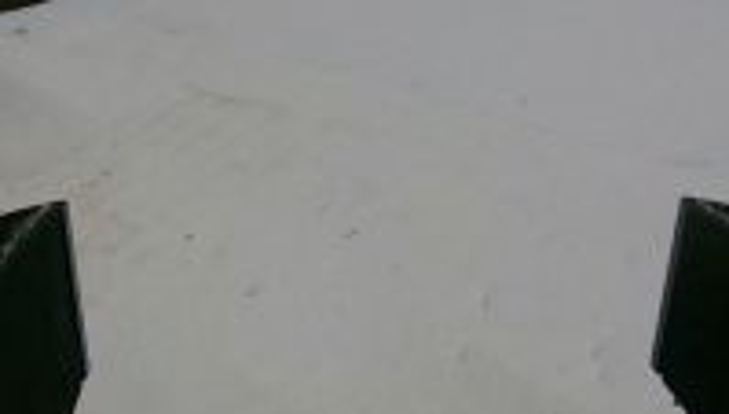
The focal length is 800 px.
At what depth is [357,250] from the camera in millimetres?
209

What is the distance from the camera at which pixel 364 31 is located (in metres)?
0.326

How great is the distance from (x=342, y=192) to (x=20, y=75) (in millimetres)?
163

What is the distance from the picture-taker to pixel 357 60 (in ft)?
1.002

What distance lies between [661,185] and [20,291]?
0.603ft

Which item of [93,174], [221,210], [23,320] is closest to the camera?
[23,320]

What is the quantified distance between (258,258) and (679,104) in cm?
14.5

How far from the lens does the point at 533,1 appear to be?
0.340 metres

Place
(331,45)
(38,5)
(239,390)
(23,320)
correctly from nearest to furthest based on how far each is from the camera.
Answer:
(23,320) → (239,390) → (331,45) → (38,5)

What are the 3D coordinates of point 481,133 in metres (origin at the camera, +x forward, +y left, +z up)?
(0.255, -0.036, 0.022)

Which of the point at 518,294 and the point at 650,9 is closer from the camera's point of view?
the point at 518,294

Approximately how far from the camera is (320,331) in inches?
7.26

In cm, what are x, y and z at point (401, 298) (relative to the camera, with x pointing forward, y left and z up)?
(19.3, -0.9, -2.2)

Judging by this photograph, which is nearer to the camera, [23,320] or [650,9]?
[23,320]

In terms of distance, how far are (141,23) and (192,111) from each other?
0.093m

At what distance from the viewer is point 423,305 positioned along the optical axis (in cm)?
19.1

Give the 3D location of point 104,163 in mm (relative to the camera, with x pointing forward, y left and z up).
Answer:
(254, 84, 14)

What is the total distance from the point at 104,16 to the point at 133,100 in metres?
0.093

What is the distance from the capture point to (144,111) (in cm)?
28.1

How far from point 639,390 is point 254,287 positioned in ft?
0.303

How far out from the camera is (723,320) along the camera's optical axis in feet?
0.310

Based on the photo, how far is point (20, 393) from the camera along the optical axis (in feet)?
0.282

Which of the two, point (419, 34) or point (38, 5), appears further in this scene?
point (38, 5)
